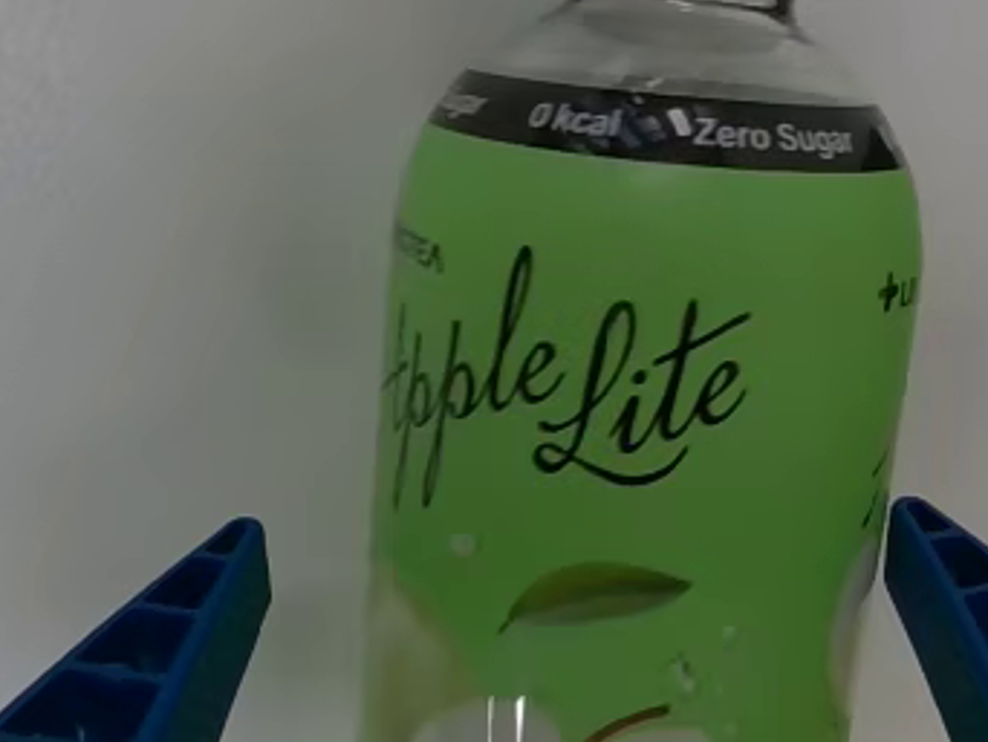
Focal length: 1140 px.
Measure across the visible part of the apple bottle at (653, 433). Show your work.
Actual size ≈ 5.9 cm
Opposite edges: (378, 413), (894, 451)
Size in the image = √((894 − 378)² + (451 − 413)²) = 517 px
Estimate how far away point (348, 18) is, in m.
0.153
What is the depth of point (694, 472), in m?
0.112
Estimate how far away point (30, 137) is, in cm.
14.2
